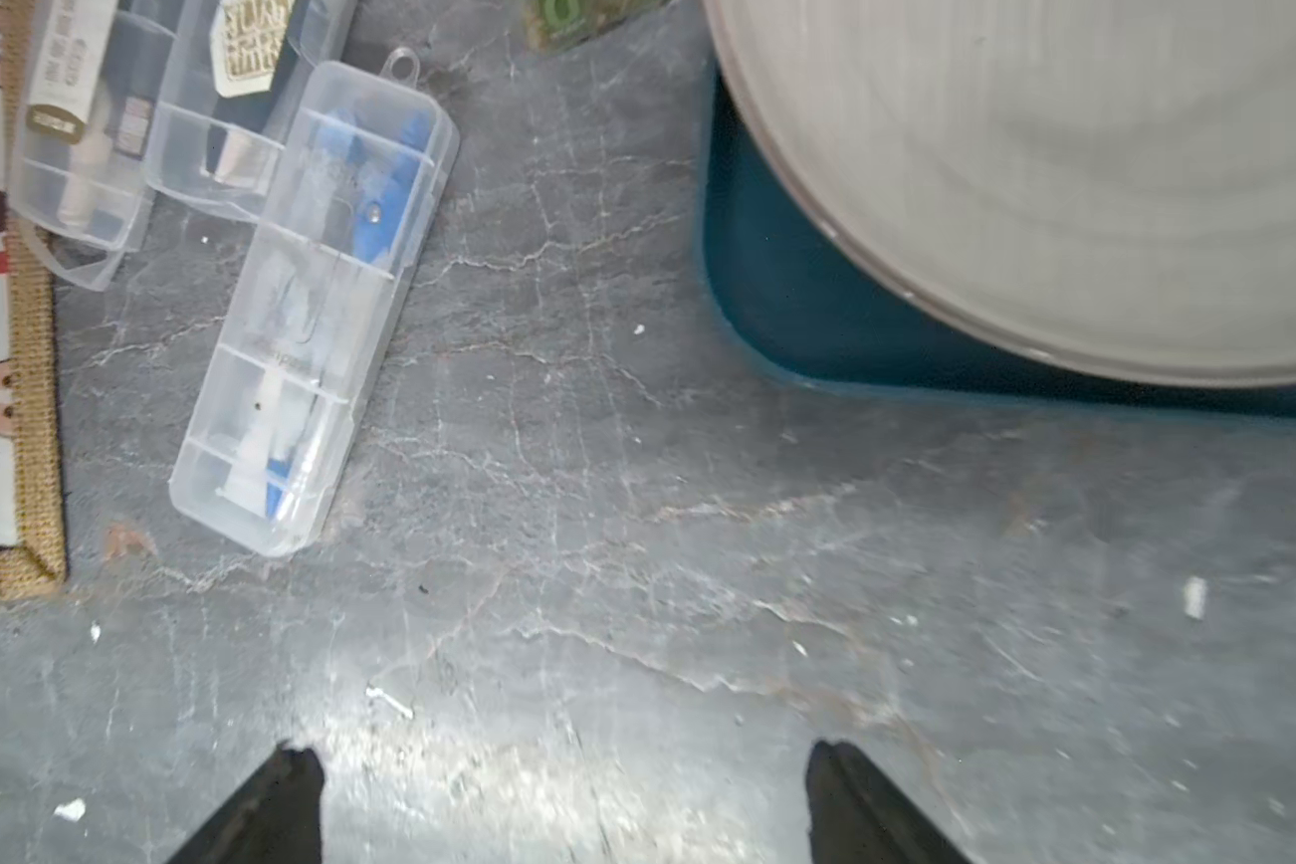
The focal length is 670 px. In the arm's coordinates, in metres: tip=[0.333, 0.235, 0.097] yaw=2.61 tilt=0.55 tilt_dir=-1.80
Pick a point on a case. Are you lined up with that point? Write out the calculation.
Case: at (348, 199)
Spot straight below the gripper: (626, 619)
Gap right in the image ~ -0.074 m
Gap up in the image ~ 0.105 m
Image right, in the arm's axes = (cos(yaw), sin(yaw)) = (cos(2.61), sin(2.61)) = (-0.862, 0.507)
Image up, in the arm's axes = (-sin(yaw), cos(yaw)) = (-0.507, -0.862)
Move = gap right * image right + gap up * image up = -0.074 * (-0.862, 0.507) + 0.105 * (-0.507, -0.862) = (0.011, -0.128) m
New position = tip + move = (0.333, 0.235) + (0.011, -0.128) = (0.344, 0.107) m
Distance to move = sqrt(0.011**2 + (-0.128)**2) = 0.128 m
Lined up (within 0.02 m)? 0.128 >= 0.02, so no
